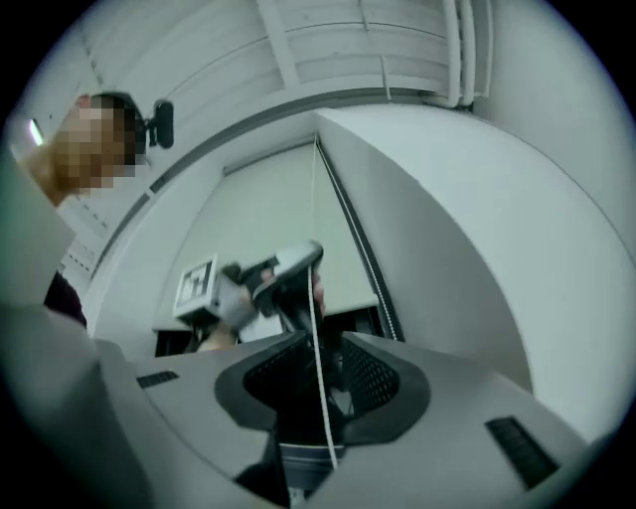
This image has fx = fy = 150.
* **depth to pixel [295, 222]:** 46.0 cm
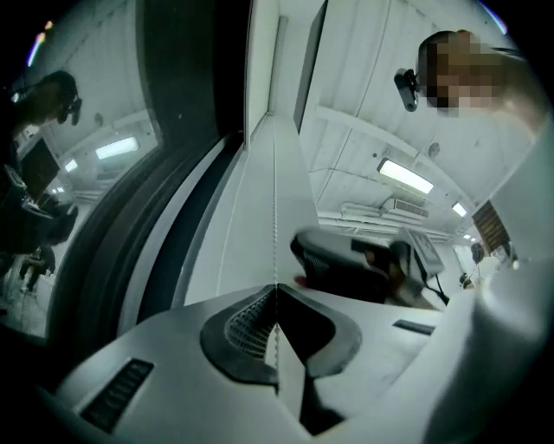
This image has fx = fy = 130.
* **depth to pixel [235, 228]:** 25.5 cm
